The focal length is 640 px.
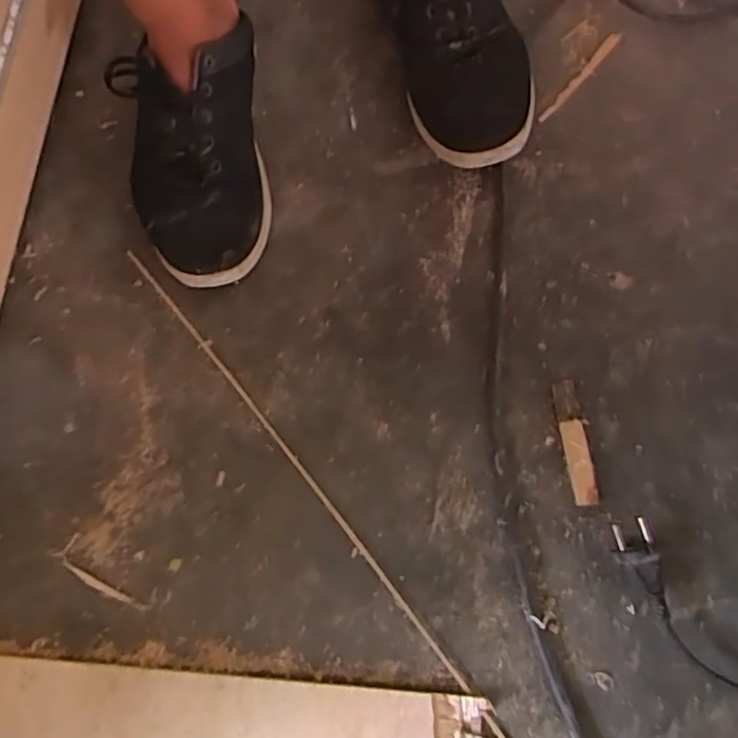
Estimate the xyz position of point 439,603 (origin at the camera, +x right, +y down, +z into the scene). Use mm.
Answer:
(51, 169, 461)

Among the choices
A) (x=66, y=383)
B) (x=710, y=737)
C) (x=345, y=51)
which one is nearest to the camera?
(x=710, y=737)

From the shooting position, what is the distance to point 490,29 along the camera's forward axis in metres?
0.533

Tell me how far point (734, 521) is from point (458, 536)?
21.0 cm

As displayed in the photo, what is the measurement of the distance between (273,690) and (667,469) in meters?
0.330

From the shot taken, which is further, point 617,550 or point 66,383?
point 66,383

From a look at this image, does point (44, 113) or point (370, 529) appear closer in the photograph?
point (370, 529)

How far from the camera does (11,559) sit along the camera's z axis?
474mm

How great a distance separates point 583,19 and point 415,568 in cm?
51.3

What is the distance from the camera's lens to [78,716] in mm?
438

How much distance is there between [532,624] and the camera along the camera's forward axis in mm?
453

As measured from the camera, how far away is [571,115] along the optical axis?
0.565 meters

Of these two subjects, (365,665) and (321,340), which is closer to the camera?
(365,665)

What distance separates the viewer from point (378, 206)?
1.795ft

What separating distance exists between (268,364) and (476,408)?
0.167 metres

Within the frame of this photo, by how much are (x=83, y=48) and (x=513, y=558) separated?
22.96 inches

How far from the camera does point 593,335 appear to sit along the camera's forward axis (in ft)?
1.689

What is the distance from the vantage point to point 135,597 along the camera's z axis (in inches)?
18.27

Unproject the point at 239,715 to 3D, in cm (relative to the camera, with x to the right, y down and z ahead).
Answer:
(-8.8, 23.6, 43.7)

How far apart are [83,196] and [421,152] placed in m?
0.295

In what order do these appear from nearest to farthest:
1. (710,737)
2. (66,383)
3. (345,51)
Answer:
(710,737) < (66,383) < (345,51)

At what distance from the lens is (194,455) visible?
490mm

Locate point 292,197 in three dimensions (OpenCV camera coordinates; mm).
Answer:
(-65, -146, 543)
